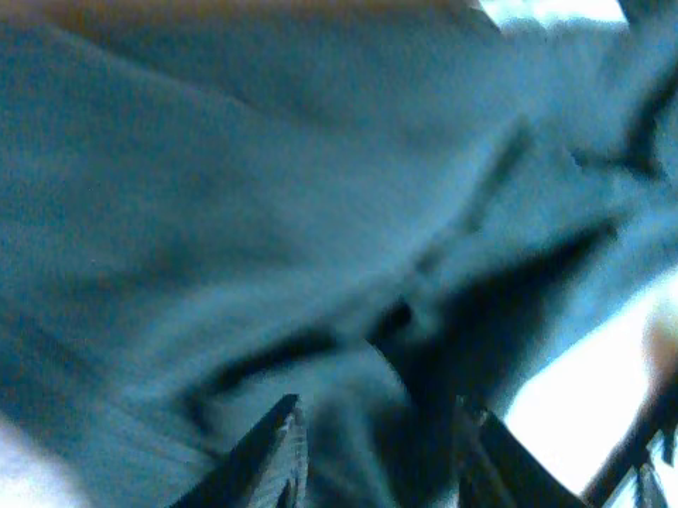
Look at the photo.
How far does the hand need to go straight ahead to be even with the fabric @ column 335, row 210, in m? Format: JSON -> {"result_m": 0.069}
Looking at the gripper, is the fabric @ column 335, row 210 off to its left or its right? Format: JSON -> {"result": "left"}
